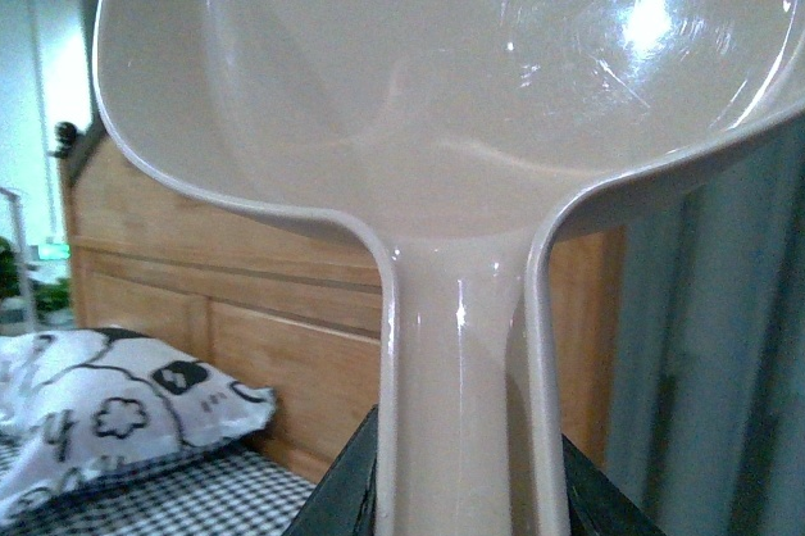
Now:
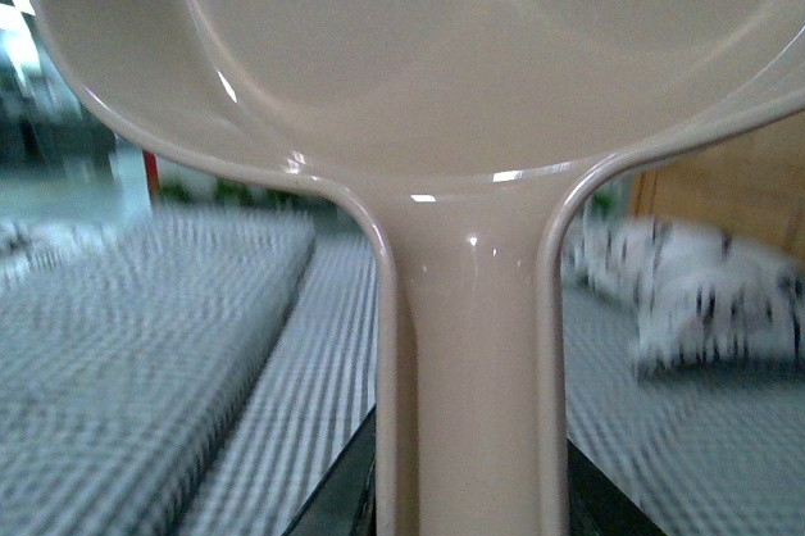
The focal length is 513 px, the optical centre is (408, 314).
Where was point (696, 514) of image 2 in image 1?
out of view
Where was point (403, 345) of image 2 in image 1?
moved
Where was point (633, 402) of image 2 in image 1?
hidden
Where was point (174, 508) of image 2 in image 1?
out of view
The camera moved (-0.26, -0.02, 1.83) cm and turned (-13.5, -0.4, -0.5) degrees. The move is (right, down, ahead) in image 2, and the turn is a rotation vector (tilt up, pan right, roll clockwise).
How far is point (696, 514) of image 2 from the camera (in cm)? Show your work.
In image 1: out of view, so can't triangulate
Depth: about 52.9 cm
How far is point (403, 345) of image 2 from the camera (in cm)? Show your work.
In image 1: it moved, so can't triangulate
Depth: about 8.4 cm
